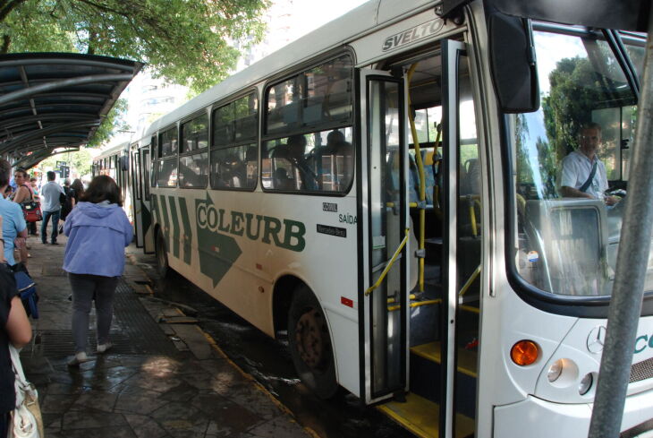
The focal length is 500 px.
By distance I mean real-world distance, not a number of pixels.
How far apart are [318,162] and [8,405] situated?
98.9 inches

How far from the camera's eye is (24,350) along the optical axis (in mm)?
4844

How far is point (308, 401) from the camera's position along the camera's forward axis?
14.1 feet

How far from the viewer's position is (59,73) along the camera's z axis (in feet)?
17.5

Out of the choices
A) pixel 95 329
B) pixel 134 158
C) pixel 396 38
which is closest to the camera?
pixel 396 38

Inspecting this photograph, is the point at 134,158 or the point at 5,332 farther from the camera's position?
the point at 134,158

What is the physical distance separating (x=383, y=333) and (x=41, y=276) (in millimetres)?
7268

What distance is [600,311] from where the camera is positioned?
249 centimetres

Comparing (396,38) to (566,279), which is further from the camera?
(396,38)

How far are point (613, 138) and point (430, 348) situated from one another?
176cm

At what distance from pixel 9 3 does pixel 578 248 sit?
33.4 ft

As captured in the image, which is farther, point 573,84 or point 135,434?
point 135,434

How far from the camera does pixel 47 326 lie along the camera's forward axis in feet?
18.7

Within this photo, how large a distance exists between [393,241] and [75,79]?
4.10 metres

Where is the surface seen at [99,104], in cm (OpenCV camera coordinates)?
(-343, -173, 755)

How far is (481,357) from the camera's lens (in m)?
2.55

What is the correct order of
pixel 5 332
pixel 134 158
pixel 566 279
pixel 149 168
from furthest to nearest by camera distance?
pixel 134 158 > pixel 149 168 > pixel 566 279 > pixel 5 332

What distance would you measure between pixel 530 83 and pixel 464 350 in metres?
1.83

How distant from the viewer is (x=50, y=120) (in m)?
8.41

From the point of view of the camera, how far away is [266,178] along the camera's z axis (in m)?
4.66

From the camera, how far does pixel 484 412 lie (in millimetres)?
2537

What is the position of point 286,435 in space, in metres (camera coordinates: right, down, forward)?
(-0.28, 1.53, 3.52)

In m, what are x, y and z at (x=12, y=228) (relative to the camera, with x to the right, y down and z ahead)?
(-2.95, 0.09, 4.68)
